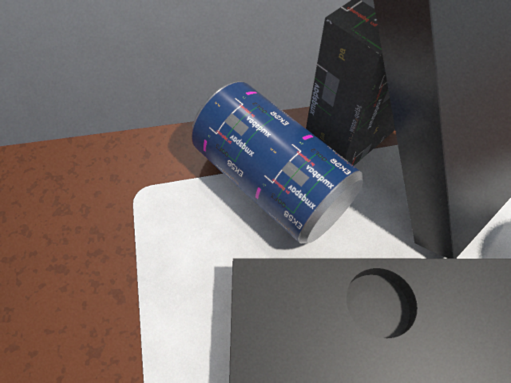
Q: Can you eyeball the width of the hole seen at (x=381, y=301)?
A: 4.5 cm
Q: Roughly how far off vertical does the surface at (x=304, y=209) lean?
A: 43 degrees
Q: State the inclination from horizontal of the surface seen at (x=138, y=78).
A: 90 degrees
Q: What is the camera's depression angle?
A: 61 degrees
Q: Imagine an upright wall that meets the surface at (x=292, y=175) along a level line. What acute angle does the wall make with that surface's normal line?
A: 25 degrees
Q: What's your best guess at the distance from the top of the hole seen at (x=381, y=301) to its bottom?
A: 1.5 cm
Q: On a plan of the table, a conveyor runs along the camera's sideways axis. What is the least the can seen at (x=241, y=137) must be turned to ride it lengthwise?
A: 46 degrees
